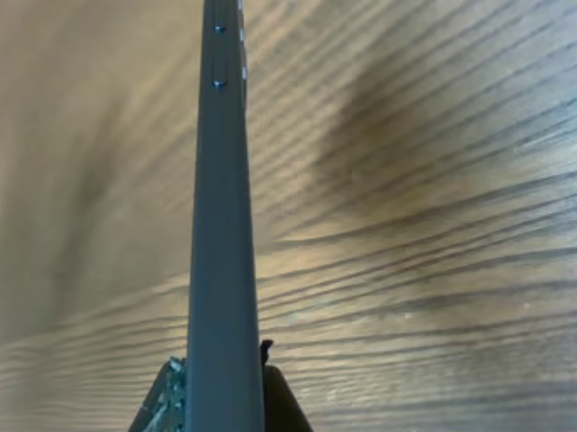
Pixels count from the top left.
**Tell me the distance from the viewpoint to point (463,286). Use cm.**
19.3 cm

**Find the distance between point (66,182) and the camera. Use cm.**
37.4 cm

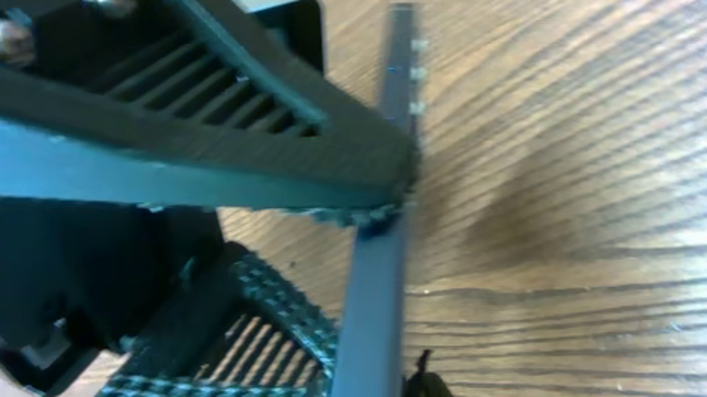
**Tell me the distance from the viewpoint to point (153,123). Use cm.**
7.2 cm

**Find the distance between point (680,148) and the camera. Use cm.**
16.8 cm

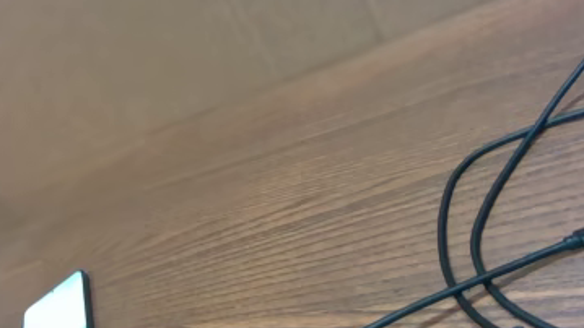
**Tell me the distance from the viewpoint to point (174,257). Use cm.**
46.7 cm

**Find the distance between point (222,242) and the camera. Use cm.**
44.8 cm

